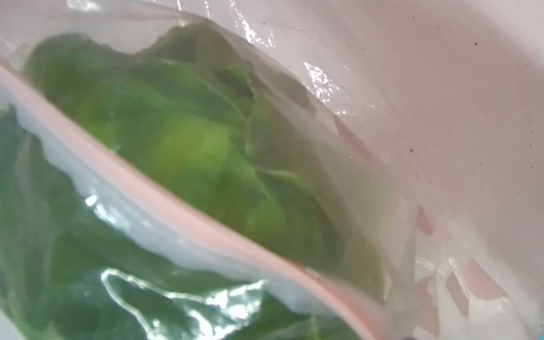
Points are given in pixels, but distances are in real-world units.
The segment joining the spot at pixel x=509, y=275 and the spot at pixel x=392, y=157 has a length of 96 millimetres.
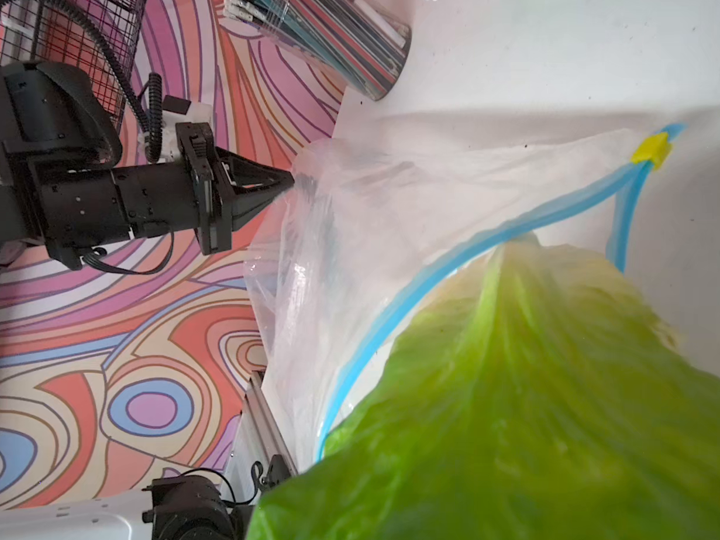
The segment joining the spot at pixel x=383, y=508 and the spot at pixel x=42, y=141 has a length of 362 millimetres.
